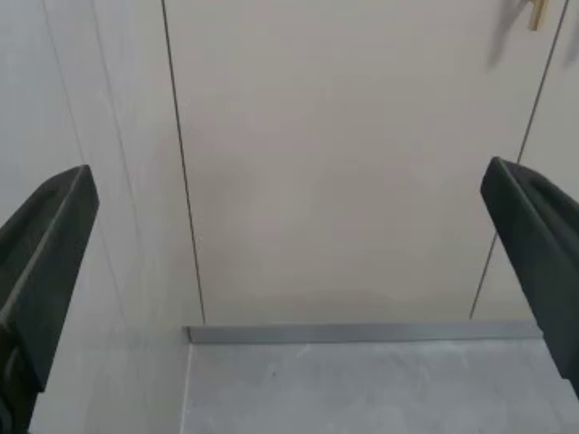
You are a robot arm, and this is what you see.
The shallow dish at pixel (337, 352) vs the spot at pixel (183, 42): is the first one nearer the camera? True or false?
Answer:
No shallow dish visible
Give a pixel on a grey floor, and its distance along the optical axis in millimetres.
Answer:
(352, 407), 801 millimeters
